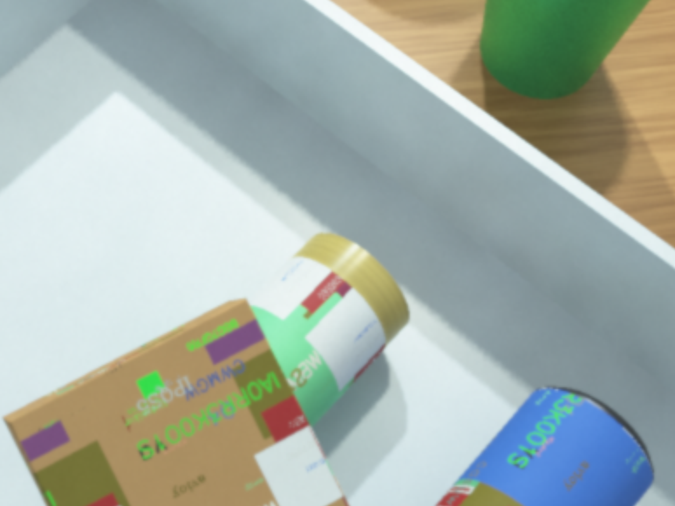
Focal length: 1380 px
The estimated depth of the box located at (178,468) from the camera is 450 mm.
From the look of it, the spot at pixel (126,344) is 552 mm from the camera.
Between the spot at pixel (492,89) and the spot at pixel (320,255), the one lying at greater depth is the spot at pixel (492,89).
A straight line from the spot at pixel (126,344) to the box located at (178,468) would be 112 mm long.
The direct distance between the spot at pixel (320,255) and the spot at pixel (421,205) works out to 85 mm.
